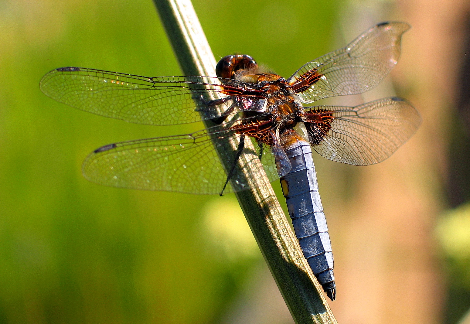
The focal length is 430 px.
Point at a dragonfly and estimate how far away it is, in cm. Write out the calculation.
Pixel: (248, 129)
Endpoints: (48, 95), (417, 126)
Span in the image = √((417 - 48)² + (126 - 95)²) = 370 px
Actual span ≈ 6.0 cm
Depth = focal length · actual span / span in the image = 430 · 6.0 / 370 = 7.0 cm
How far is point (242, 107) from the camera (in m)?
0.070
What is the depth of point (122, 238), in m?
0.101
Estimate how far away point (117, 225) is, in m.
0.101
